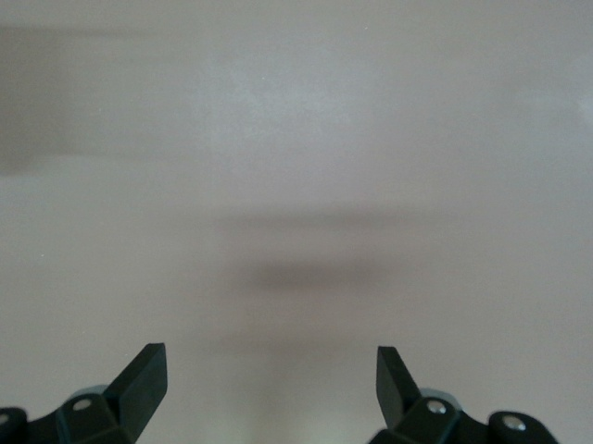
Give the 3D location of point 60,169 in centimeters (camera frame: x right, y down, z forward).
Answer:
(-35.8, -8.1, 53.3)

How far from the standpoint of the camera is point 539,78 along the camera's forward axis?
51.5cm

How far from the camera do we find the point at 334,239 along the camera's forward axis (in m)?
0.556

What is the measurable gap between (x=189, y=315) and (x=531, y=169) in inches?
22.79

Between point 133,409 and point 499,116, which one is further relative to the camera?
point 499,116

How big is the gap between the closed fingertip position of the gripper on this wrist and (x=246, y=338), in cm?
44.7

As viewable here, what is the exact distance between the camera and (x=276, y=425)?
617 millimetres

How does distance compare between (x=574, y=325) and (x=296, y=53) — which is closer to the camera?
(x=296, y=53)

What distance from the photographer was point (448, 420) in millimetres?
98

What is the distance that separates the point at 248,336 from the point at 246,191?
0.236 metres

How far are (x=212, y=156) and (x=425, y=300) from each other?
403 millimetres

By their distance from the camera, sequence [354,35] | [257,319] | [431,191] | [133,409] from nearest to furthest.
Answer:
[133,409] → [354,35] → [431,191] → [257,319]

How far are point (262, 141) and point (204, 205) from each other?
0.430 ft

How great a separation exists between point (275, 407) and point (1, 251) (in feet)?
1.667

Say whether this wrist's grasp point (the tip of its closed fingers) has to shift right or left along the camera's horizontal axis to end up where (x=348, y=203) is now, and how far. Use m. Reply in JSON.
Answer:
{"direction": "right", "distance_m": 0.087}

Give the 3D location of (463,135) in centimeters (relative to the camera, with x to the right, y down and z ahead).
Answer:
(24.5, -13.1, 52.9)

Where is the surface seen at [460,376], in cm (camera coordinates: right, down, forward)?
(27.4, 25.9, 60.2)

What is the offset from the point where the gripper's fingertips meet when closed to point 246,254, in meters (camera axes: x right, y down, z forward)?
(-0.070, -0.011, 0.396)

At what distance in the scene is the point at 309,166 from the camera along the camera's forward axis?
21.10 inches

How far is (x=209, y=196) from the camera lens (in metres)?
0.543

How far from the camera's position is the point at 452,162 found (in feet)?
1.759

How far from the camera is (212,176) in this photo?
0.537 meters

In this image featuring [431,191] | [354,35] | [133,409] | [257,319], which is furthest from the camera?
[257,319]

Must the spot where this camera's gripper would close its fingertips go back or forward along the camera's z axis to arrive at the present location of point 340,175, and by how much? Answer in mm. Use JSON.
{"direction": "forward", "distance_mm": 375}

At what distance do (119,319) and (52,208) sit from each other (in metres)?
0.202

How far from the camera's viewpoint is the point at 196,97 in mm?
516

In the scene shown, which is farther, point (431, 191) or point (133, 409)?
point (431, 191)
